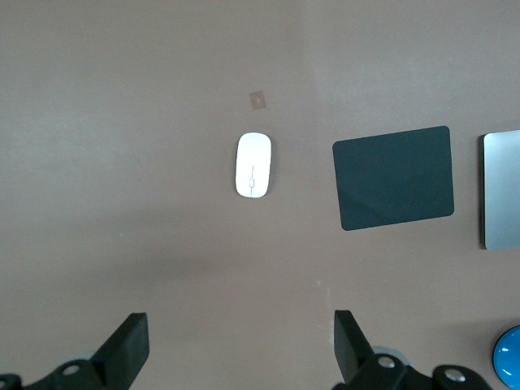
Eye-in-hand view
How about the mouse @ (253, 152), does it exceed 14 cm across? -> Nope.
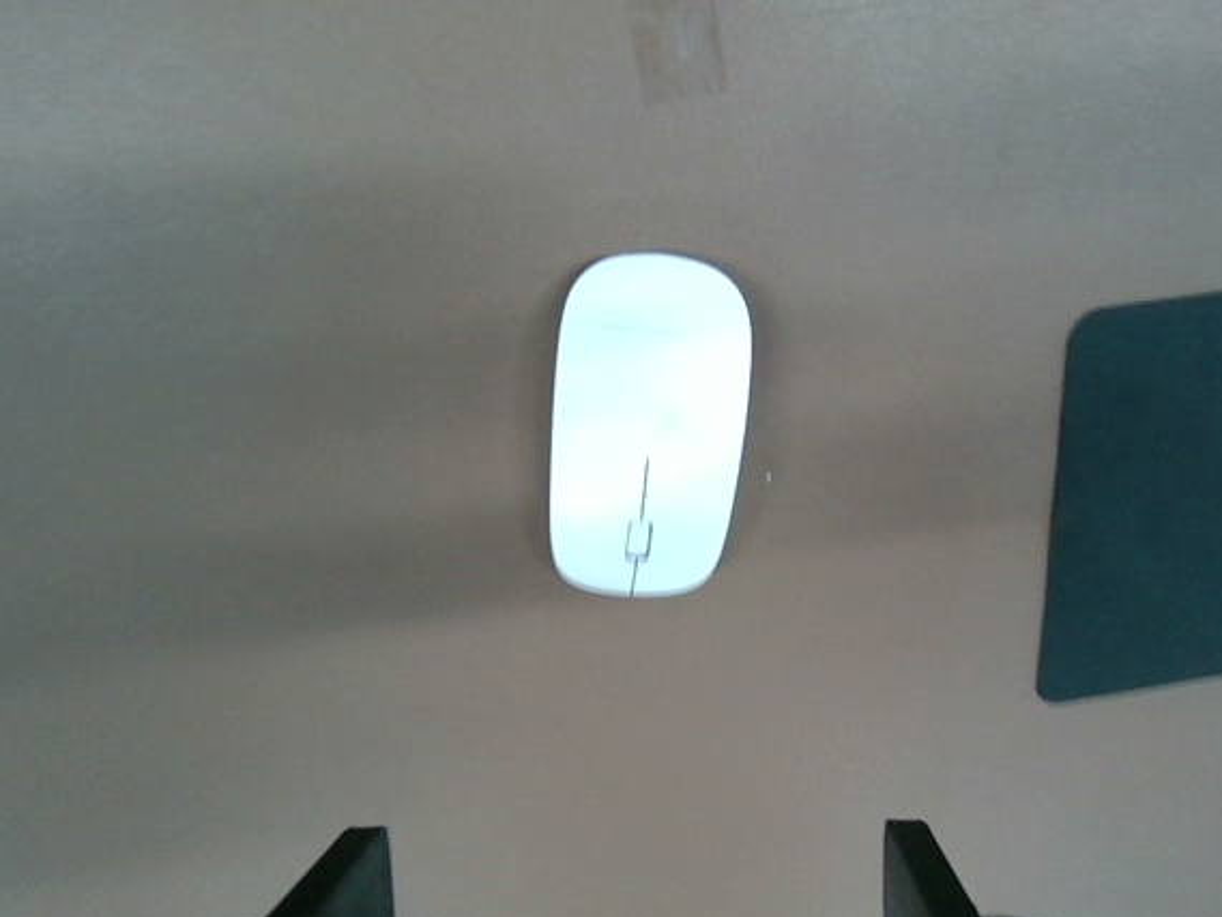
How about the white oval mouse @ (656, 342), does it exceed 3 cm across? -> Yep.
